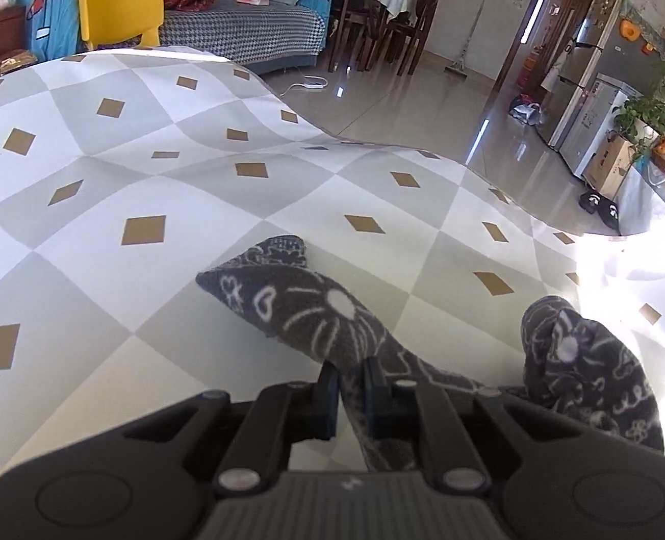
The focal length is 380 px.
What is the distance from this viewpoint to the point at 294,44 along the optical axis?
5.647 feet

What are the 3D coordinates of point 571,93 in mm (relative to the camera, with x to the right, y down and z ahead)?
(1813, -1380, 2267)

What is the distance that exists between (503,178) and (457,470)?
76.66 inches

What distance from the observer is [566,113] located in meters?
2.318

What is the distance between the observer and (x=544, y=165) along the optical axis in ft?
7.132

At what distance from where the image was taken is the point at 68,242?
315mm

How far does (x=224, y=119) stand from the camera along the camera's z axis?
71.1 cm

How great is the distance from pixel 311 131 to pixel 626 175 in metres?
1.849

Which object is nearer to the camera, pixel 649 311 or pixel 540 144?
pixel 649 311

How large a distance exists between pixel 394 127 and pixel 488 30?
3.363 meters

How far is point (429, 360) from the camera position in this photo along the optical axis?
320mm

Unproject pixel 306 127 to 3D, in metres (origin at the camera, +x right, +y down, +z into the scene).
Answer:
(-0.063, -0.336, 0.856)

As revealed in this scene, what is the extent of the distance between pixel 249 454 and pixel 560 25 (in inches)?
194.08

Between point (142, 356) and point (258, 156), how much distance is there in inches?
15.02

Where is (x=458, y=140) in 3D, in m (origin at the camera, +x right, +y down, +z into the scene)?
(0.695, -0.722, 1.950)

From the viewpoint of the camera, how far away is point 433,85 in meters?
2.915

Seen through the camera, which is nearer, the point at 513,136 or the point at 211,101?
the point at 211,101

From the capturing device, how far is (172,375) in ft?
0.825

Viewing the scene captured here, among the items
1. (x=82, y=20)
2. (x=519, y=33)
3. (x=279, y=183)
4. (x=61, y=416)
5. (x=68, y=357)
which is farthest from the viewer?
(x=519, y=33)

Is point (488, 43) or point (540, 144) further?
point (488, 43)

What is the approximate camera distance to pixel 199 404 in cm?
8.6

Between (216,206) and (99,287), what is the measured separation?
0.542 ft

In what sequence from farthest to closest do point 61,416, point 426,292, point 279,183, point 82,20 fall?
1. point 82,20
2. point 279,183
3. point 426,292
4. point 61,416
